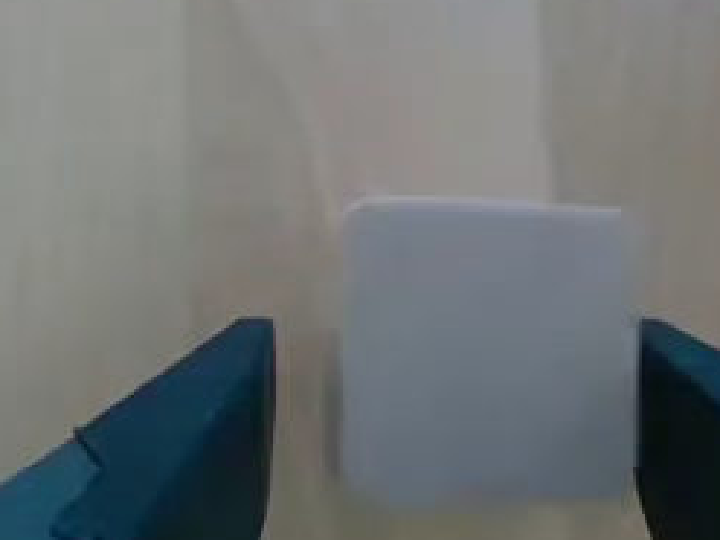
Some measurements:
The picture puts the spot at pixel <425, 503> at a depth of 10.0 cm.
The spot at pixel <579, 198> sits 13.2 cm from the camera.
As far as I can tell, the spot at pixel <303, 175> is 12.6 cm from the camera.
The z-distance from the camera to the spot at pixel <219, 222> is 12.4 cm.
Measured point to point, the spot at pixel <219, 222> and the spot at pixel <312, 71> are 2.4 cm apart.
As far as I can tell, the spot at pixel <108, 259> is 12.1 cm from the camera.
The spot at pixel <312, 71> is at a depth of 12.6 cm.
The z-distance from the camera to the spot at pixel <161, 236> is 12.2 cm.
